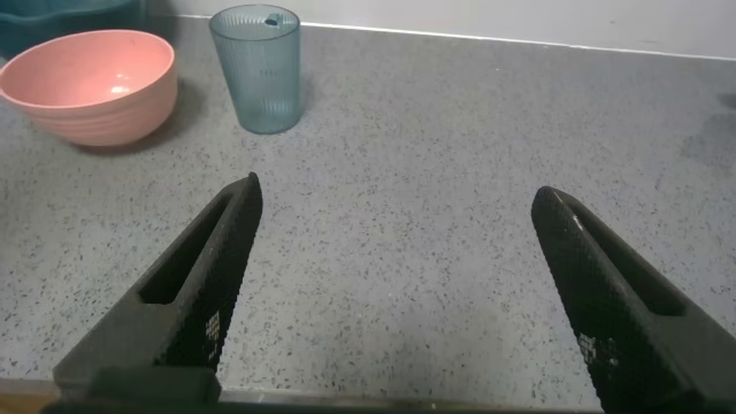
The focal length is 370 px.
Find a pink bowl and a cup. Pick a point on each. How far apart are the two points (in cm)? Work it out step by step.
Pink bowl: at (90, 84), depth ≈ 40.2 cm
Cup: at (254, 29), depth ≈ 39.3 cm
Difference in the image plane ≈ 19.0 cm
Depth difference = 40.2 - 39.3 = 0.9 cm
Straight-line distance = √(difference in the image plane² + depth difference²) = √(19.0² + 0.9²) = 19.0 cm
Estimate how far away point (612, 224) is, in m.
0.352
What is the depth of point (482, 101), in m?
0.484
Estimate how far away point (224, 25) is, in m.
0.373
